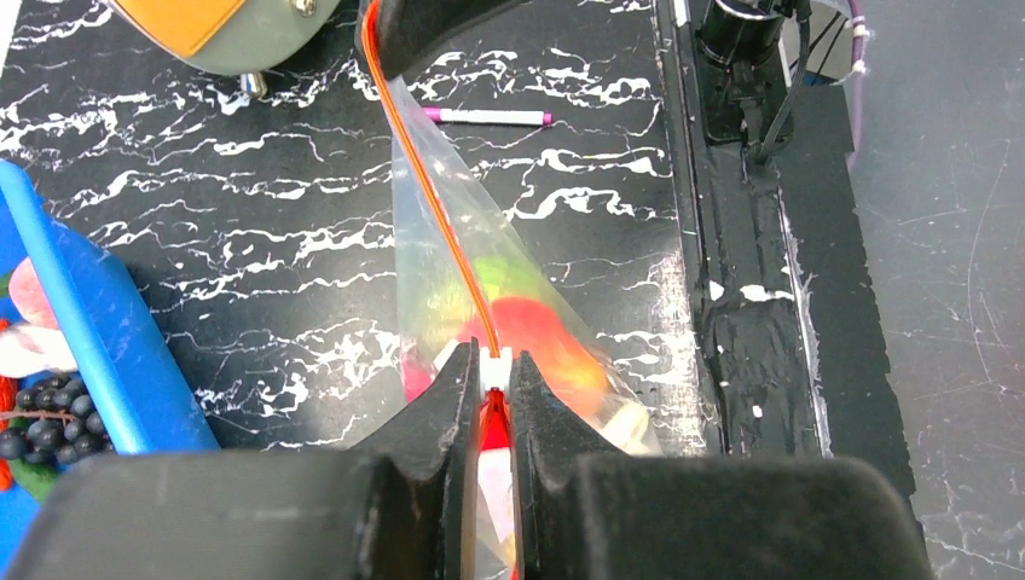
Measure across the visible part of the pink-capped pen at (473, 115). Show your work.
True size ≈ 11.4 cm
Endpoints: (427, 114), (552, 119)
Size in the image = √((552 − 427)² + (119 − 114)²) = 125 px
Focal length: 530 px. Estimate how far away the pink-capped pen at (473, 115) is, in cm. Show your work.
Depth = focal length × true size / size in the image = 530 × 11.4 / 125 = 48.3 cm
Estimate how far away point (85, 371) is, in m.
0.314
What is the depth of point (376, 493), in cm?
4.0
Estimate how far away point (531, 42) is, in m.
0.490
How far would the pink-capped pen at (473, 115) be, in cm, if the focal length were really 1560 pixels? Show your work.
Depth = focal length × true size / size in the image = 1560 × 11.4 / 125 = 142.3 cm
